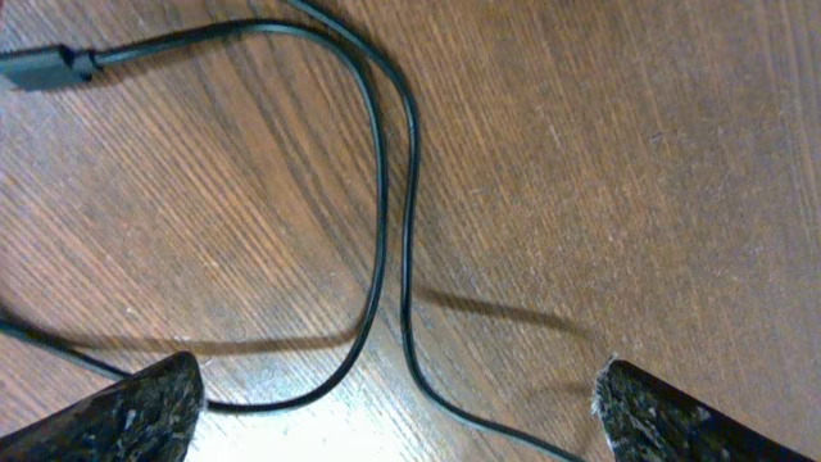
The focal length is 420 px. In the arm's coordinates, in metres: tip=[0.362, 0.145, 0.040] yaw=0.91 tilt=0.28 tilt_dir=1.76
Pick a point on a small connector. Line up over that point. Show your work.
Small connector: pixel (46, 68)
Going straight down, the gripper lands at: (381, 296)
Gap right in the image ≈ -0.086 m
Gap up in the image ≈ 0.070 m
Image right, in the arm's axes = (cos(yaw), sin(yaw)) = (cos(0.91), sin(0.91)) = (0.614, 0.790)
Image up, in the arm's axes = (-sin(yaw), cos(yaw)) = (-0.790, 0.614)
Move = gap right * image right + gap up * image up = -0.086 * (0.614, 0.790) + 0.070 * (-0.790, 0.614) = (-0.108, -0.025) m
Target = tip + move = (0.362, 0.145) + (-0.108, -0.025) = (0.254, 0.120) m
Distance to move = sqrt((-0.108)^2 + (-0.025)^2) = 0.111 m
Already lined up (within 0.02 m)? 0.111 >= 0.02, so no
